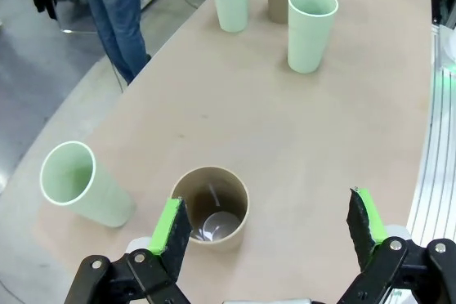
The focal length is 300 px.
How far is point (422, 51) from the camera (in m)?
0.632
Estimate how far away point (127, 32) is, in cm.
130.6
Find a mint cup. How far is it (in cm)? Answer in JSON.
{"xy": [314, 6], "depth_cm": 53.4}
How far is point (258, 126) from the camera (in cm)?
53.4
